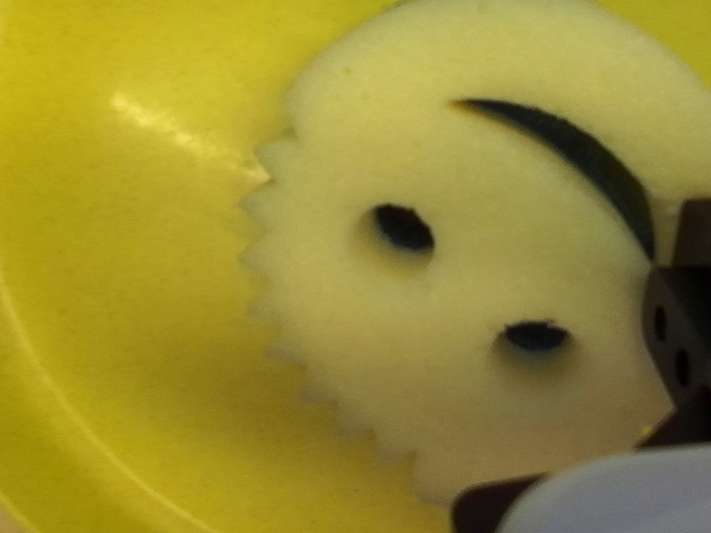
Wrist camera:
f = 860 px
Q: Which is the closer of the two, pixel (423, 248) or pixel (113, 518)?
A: Pixel (423, 248).
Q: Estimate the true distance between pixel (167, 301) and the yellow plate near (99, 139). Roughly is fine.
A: About 4 cm.
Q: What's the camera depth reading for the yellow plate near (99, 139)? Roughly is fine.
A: About 20 cm.
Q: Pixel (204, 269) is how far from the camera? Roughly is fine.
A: About 21 cm.
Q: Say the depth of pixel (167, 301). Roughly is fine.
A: About 22 cm.
